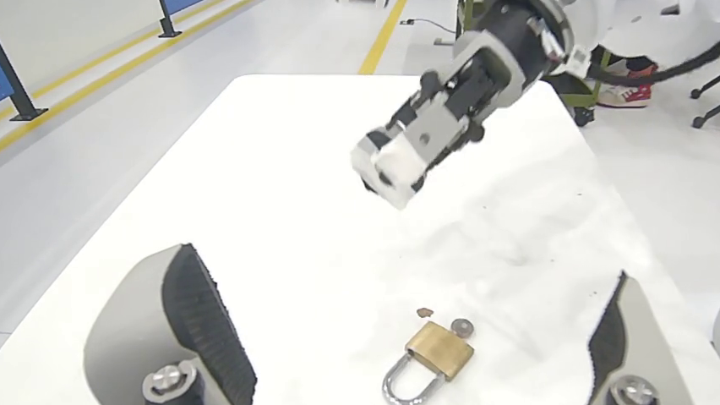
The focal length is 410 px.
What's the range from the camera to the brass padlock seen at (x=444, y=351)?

Depth: 31.3 cm.

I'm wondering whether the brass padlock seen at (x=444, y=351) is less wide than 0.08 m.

yes

